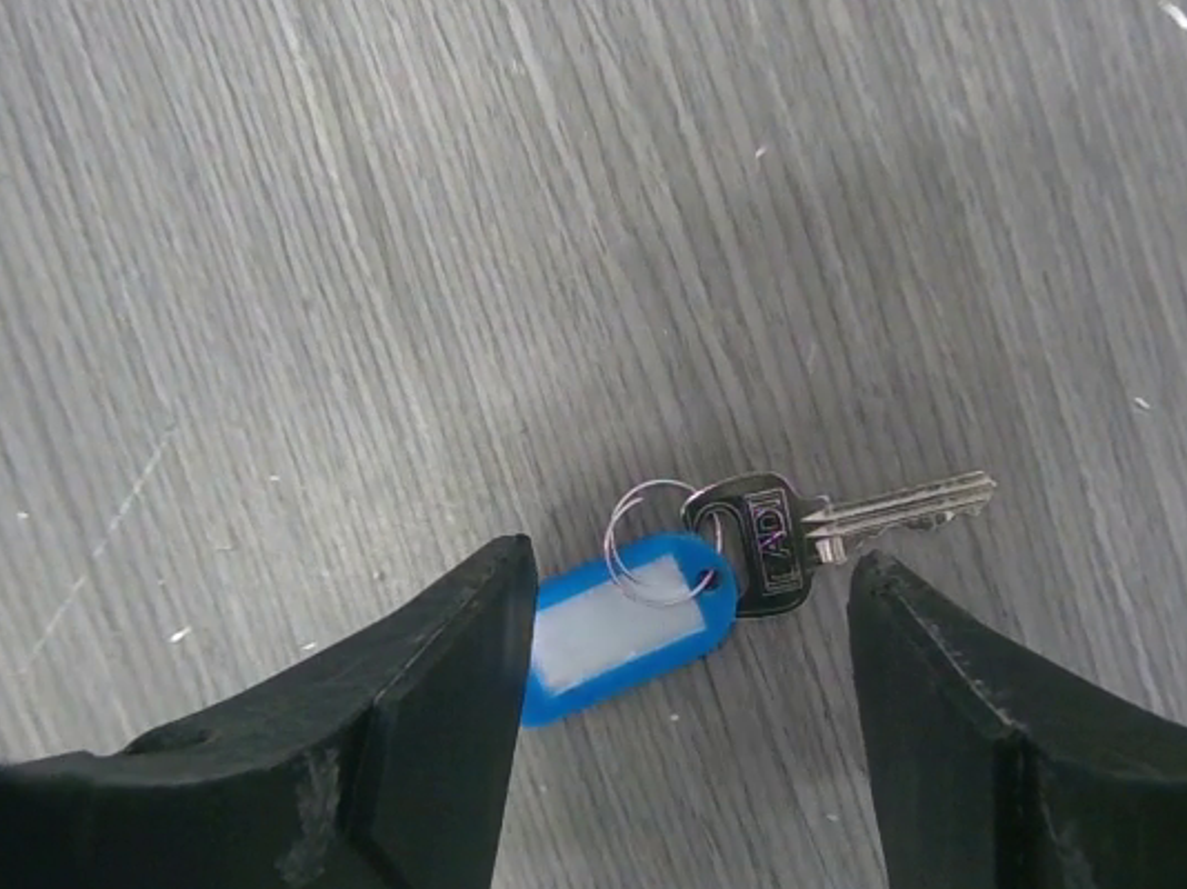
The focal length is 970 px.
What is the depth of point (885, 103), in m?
0.16
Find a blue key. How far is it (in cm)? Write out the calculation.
Pixel: (616, 641)
Edges: (591, 563), (642, 681)
Apparent span = sqrt((642 - 591)^2 + (681 - 563)^2) = 129 px
True span ≈ 2.1 cm
Depth = focal length * true span / apparent span = 970 * 2.1 / 129 = 15.8 cm
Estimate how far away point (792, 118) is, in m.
0.16
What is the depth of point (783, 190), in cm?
16.0
